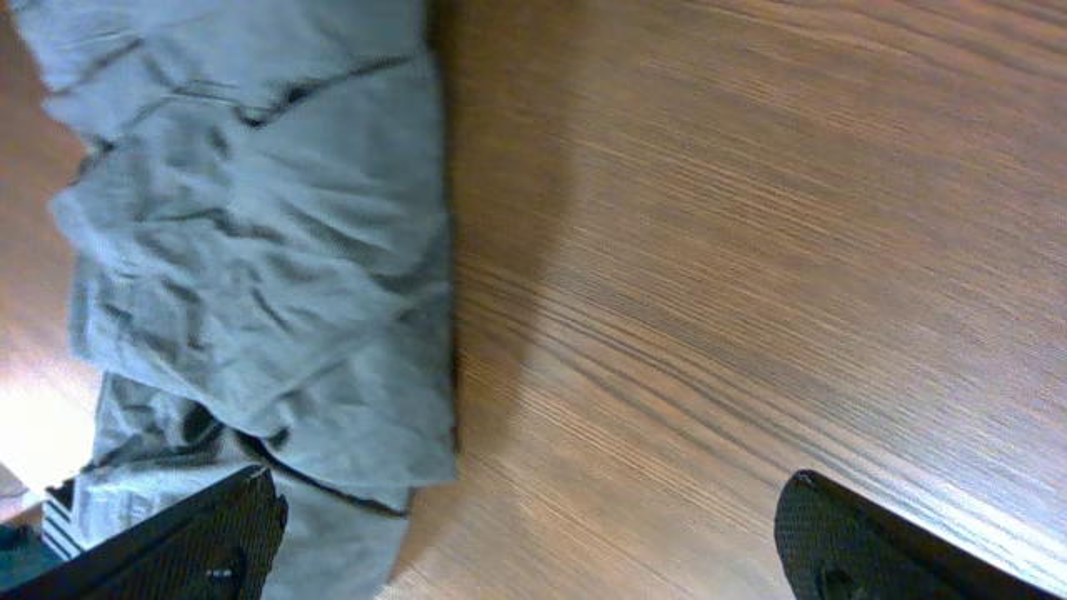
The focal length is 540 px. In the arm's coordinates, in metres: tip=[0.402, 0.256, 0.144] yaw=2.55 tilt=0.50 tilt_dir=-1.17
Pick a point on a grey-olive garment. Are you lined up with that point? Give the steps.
Grey-olive garment: pixel (254, 219)
Going straight down, the gripper lands at: (679, 328)
Gap right in the image ≈ -0.182 m
Gap up in the image ≈ 0.045 m
Image right, in the arm's axes = (cos(yaw), sin(yaw)) = (cos(2.55), sin(2.55)) = (-0.830, 0.558)
Image up, in the arm's axes = (-sin(yaw), cos(yaw)) = (-0.558, -0.830)
Move = gap right × image right + gap up × image up = -0.182 × (-0.830, 0.558) + 0.045 × (-0.558, -0.830) = (0.126, -0.139) m
Target = tip + move = (0.402, 0.256) + (0.126, -0.139) = (0.528, 0.117) m
Length of the move = √(0.126² + (-0.139)²) = 0.188 m
Lined up (within 0.02 m)? 0.188 ≥ 0.02, so no
